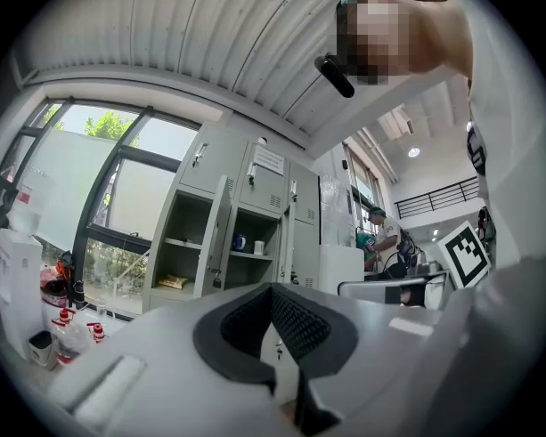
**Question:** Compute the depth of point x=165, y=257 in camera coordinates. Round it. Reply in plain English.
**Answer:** The camera sees point x=165, y=257 at a depth of 53 centimeters.

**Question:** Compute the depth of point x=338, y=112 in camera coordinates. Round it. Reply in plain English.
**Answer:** The camera sees point x=338, y=112 at a depth of 139 centimeters.

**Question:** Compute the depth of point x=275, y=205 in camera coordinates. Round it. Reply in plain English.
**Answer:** The camera sees point x=275, y=205 at a depth of 76 centimeters.

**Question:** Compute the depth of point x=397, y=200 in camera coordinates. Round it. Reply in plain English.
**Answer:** The camera sees point x=397, y=200 at a depth of 500 centimeters.

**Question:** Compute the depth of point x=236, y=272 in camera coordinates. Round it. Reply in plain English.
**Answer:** The camera sees point x=236, y=272 at a depth of 92 centimeters.

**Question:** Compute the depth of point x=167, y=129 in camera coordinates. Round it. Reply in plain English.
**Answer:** The camera sees point x=167, y=129 at a depth of 119 centimeters.

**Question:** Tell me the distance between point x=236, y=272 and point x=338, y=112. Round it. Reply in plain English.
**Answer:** Straight-line distance, point x=236, y=272 to point x=338, y=112: 217 centimeters.

